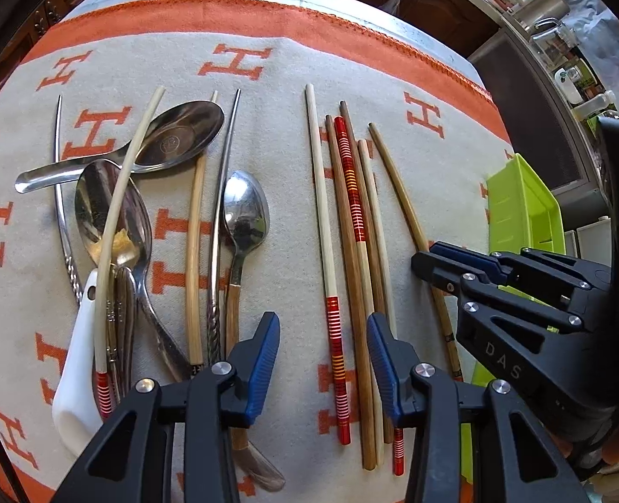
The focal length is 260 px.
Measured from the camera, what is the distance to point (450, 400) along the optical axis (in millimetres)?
58

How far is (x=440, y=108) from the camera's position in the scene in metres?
0.22

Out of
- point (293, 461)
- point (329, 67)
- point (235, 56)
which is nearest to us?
point (293, 461)

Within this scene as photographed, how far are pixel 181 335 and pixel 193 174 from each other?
8.6cm

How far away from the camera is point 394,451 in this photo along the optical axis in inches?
5.18

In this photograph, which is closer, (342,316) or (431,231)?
(342,316)

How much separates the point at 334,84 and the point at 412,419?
8.55 inches

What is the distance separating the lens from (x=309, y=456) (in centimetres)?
11.9

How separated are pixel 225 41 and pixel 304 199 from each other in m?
0.16

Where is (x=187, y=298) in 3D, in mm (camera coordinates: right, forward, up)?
(-59, 115, -22)

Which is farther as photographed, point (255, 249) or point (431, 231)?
point (431, 231)

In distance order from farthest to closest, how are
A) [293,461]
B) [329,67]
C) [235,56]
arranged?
[329,67], [235,56], [293,461]

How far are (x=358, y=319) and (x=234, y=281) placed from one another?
0.07m

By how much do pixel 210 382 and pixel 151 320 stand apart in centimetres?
6.0

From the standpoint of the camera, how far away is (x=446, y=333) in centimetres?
16.0

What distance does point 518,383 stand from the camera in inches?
2.38

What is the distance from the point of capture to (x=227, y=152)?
0.14m

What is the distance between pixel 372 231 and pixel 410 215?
3.7 cm

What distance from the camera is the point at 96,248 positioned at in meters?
0.10

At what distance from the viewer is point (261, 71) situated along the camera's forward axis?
0.525 ft

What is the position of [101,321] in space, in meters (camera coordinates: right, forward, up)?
(-0.097, 0.090, -0.032)

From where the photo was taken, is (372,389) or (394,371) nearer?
(394,371)

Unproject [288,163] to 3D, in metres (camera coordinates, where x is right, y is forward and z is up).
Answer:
(-0.013, 0.151, 0.053)
